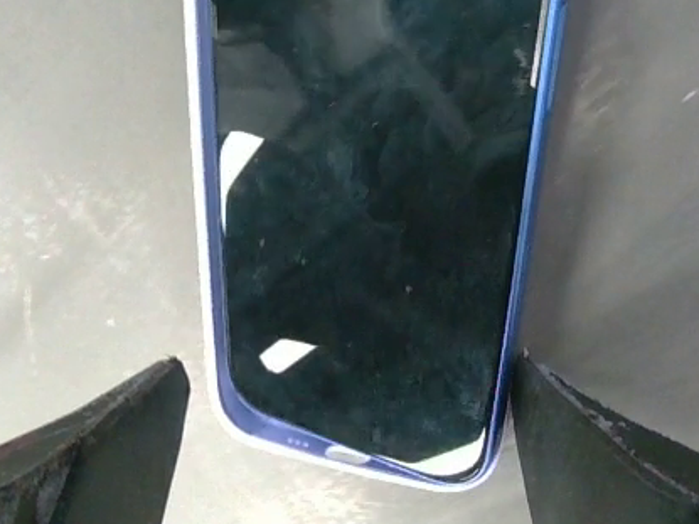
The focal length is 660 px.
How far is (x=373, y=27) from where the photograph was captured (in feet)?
0.404

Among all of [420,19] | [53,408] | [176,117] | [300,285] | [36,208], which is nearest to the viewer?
[420,19]

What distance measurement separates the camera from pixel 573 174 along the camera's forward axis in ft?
0.433

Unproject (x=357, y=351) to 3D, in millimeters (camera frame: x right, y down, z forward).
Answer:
(2, 20, 144)

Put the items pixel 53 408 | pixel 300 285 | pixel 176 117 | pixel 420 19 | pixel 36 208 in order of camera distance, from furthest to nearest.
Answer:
pixel 53 408 > pixel 36 208 > pixel 176 117 > pixel 300 285 > pixel 420 19

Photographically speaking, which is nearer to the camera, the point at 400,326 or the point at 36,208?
the point at 400,326

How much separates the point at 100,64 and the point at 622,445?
0.489 ft

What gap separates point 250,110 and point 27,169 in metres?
0.091

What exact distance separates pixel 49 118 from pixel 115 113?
2.3 centimetres

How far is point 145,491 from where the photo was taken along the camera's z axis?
0.392 ft

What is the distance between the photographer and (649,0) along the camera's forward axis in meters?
0.118

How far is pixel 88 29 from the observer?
168 millimetres

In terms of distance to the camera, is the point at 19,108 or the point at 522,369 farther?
the point at 19,108

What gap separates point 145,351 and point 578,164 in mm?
130

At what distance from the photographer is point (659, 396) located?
0.138 m

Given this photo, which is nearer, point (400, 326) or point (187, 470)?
point (400, 326)

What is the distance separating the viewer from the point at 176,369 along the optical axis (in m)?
0.141

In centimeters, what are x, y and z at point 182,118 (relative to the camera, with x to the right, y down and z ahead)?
(-4.1, -3.5, 16.5)

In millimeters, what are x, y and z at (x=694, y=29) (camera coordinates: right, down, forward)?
(62, -42, 117)

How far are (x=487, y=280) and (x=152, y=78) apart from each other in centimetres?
9.6

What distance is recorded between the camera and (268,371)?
0.501 feet

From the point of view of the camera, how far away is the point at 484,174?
126 mm

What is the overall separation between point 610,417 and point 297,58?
0.284 ft
